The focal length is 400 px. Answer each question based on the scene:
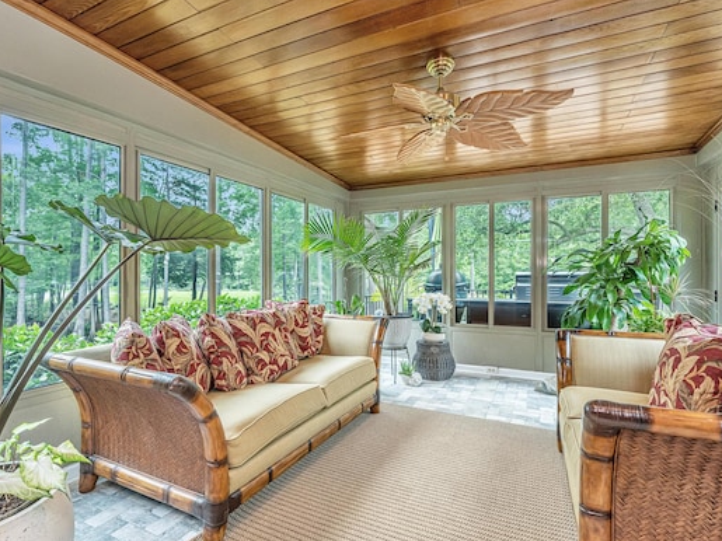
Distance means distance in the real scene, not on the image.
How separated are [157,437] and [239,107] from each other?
235cm

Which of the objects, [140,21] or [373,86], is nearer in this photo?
[140,21]

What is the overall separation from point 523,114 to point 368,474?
7.01 feet

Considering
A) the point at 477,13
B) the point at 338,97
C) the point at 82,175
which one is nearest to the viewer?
the point at 477,13

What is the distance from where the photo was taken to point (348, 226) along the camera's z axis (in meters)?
4.26

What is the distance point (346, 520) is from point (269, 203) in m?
2.93

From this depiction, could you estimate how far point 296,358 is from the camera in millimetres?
2915

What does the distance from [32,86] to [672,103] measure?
4076 millimetres

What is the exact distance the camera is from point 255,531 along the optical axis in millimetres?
1781

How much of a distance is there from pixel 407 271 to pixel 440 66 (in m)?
2.41

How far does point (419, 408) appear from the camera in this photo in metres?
3.48

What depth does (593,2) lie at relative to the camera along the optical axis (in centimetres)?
183

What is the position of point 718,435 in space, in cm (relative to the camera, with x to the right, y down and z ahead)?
(85, 39, 103)

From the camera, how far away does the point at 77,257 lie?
7.41 feet

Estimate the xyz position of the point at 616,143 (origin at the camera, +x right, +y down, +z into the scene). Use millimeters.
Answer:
(2357, -1185, 3885)

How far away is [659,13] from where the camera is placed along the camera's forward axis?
1.92 meters

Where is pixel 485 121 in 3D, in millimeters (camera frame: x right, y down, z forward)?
(688, -836, 2271)

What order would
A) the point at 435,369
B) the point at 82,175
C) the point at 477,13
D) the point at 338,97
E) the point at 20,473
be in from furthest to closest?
the point at 435,369, the point at 338,97, the point at 82,175, the point at 477,13, the point at 20,473

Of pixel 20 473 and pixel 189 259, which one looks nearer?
pixel 20 473

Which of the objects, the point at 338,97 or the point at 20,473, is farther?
the point at 338,97

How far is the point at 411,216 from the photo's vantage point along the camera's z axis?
173 inches

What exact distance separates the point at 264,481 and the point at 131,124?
2.36 meters

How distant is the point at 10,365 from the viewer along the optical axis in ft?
6.49
